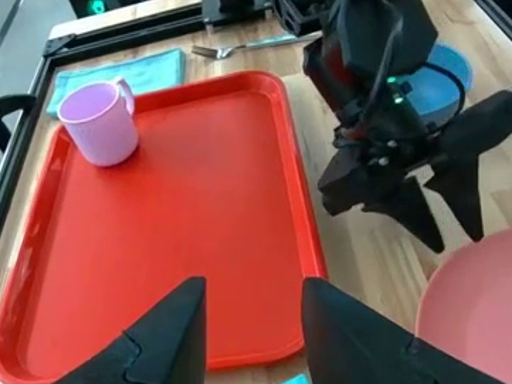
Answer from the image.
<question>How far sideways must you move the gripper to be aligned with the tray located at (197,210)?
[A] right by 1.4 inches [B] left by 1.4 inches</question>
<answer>B</answer>
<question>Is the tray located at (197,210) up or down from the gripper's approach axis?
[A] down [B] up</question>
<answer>A</answer>
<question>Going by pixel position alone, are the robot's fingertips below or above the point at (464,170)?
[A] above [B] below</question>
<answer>B</answer>
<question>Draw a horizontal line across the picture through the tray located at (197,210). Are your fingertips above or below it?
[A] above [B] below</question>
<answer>B</answer>
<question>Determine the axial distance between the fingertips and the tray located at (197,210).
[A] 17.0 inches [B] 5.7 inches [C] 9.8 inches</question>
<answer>A</answer>
